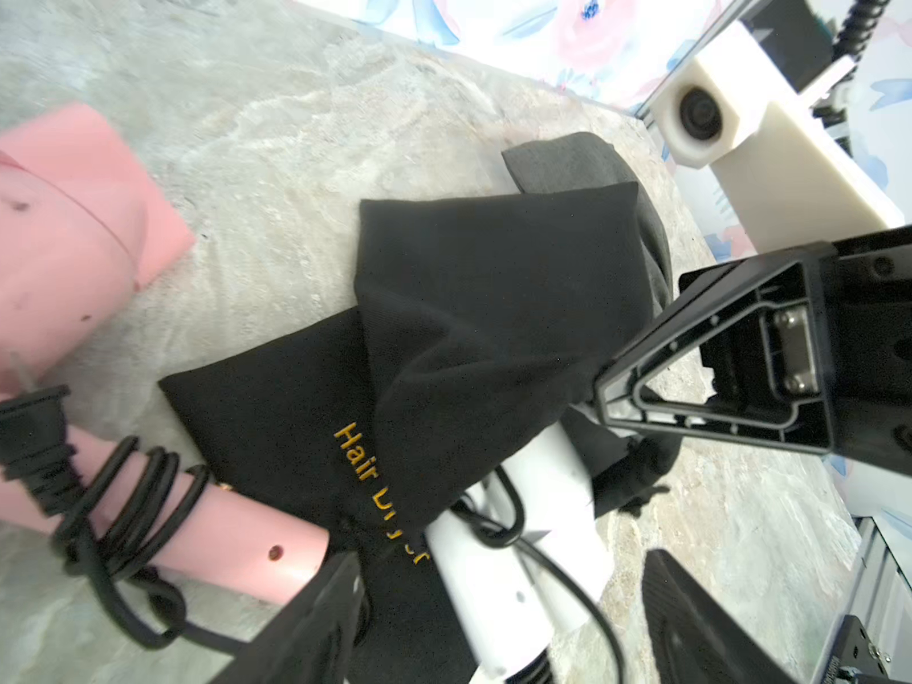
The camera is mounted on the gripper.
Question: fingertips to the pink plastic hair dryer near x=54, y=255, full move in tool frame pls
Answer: Left: 17.3 cm, up: 5.2 cm and forward: 8.4 cm.

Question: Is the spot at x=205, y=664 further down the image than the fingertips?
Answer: Yes.

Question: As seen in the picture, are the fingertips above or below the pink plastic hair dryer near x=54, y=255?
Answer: Below.

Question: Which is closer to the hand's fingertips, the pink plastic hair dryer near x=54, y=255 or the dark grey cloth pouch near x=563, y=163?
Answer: The pink plastic hair dryer.

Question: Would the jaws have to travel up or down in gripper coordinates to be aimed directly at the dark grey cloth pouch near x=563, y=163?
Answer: Up.

